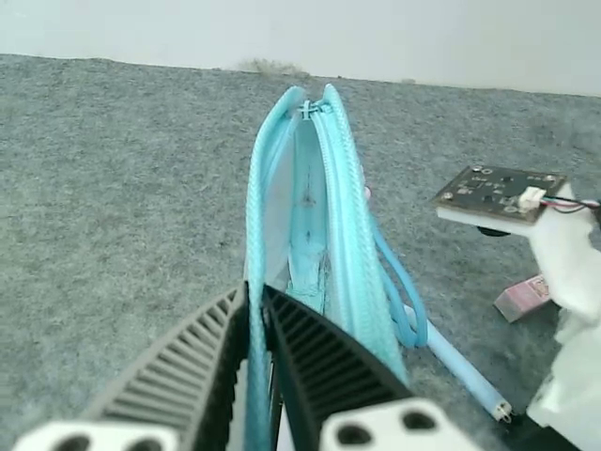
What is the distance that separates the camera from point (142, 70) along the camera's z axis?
0.531 m

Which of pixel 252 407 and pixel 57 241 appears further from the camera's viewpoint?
pixel 57 241

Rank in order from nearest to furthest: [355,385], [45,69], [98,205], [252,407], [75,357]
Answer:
[355,385] < [252,407] < [75,357] < [98,205] < [45,69]

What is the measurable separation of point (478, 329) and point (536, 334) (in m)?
0.047

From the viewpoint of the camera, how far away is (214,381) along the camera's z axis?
9.0 cm

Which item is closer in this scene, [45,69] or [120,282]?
[120,282]

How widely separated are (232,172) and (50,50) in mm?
356

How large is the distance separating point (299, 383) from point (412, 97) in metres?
0.522

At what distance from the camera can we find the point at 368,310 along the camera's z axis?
4.82 inches

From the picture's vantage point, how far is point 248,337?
122 millimetres

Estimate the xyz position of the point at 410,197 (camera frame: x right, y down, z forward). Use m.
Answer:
(0.114, -0.036, 0.429)

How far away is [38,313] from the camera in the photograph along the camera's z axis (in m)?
0.319

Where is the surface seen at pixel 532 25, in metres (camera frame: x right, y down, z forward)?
(0.301, -0.266, 0.544)

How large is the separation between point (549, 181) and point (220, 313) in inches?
9.99

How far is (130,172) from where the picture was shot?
417 millimetres

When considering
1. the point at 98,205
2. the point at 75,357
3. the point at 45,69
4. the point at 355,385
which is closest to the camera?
the point at 355,385

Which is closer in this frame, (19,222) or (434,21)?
(19,222)

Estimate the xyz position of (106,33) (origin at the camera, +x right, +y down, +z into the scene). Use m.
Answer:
(-0.252, -0.264, 0.561)

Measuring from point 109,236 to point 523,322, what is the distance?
35.4 centimetres

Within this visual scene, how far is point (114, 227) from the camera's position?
37.4 cm

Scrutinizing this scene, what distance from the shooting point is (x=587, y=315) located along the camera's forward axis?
0.736 feet

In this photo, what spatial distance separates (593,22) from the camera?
21.07 inches
